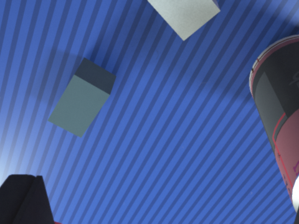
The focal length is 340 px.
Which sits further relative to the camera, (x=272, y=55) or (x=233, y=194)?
(x=233, y=194)

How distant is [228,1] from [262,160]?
0.479 feet

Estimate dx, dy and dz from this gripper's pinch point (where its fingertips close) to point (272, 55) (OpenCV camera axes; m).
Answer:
(0.076, -0.063, 0.130)

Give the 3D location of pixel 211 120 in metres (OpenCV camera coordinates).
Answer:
(0.051, 0.007, 0.276)

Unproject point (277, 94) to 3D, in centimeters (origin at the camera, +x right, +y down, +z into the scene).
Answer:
(7.4, -1.0, 19.2)

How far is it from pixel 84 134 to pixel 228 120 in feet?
0.405

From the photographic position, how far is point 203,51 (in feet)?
0.803

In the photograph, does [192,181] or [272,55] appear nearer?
[272,55]

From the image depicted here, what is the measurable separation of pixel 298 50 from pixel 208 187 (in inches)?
6.27

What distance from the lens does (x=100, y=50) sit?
0.822 ft

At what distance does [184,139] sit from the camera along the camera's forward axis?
0.947ft

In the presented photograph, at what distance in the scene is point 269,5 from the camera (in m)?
0.223

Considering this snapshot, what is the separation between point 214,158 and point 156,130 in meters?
0.059

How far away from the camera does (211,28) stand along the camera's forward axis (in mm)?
235

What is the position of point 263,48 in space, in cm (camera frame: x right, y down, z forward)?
(8.2, -4.6, 24.0)

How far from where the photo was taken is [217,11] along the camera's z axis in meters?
0.206

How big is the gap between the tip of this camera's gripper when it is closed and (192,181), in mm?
229

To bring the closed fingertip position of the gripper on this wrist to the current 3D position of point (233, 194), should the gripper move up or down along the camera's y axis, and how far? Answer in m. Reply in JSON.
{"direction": "down", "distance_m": 0.054}

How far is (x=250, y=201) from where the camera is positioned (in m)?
0.324

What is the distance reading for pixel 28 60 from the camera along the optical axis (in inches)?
10.21

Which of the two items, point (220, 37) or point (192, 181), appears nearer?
point (220, 37)

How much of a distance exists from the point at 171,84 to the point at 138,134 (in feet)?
0.185

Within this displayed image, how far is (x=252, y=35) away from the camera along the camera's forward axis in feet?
0.773

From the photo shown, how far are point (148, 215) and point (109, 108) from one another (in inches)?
5.13
